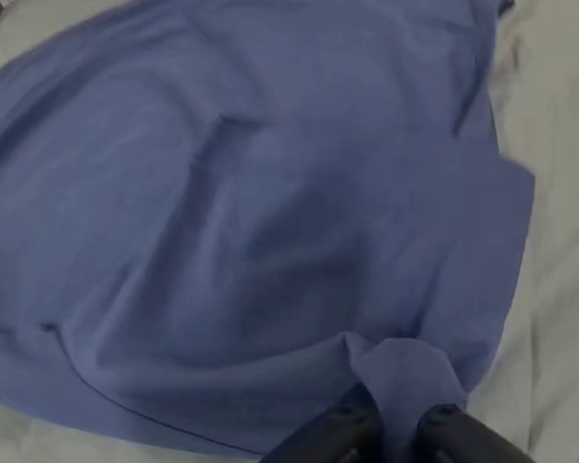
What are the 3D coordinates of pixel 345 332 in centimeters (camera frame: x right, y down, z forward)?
(2.2, 4.1, 16.4)

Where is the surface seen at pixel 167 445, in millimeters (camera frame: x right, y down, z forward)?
(-60, 95, 169)

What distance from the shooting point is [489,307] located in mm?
150

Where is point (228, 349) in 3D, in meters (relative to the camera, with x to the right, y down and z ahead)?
(-0.029, 0.052, 0.181)

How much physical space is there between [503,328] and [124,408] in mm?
179

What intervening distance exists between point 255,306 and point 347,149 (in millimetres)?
92

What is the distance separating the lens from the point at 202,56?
297mm

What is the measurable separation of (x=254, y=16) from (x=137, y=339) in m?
0.248

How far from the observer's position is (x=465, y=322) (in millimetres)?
149

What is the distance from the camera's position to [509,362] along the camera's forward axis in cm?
13.8

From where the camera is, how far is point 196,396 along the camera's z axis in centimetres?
17.4

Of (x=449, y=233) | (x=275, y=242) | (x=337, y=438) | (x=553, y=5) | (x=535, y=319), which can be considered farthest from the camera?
(x=553, y=5)

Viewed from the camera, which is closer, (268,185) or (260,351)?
(260,351)

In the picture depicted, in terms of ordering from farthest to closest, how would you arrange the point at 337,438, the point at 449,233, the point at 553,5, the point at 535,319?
the point at 553,5 > the point at 449,233 > the point at 535,319 > the point at 337,438

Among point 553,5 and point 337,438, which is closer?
point 337,438

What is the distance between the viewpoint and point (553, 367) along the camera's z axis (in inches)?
5.09

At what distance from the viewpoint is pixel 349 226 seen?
0.190m

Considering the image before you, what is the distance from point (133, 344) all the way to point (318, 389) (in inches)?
3.89

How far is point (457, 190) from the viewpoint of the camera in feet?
0.591

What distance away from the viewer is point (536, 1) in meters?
0.237

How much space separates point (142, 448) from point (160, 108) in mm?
218

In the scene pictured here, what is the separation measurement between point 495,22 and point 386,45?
80 millimetres
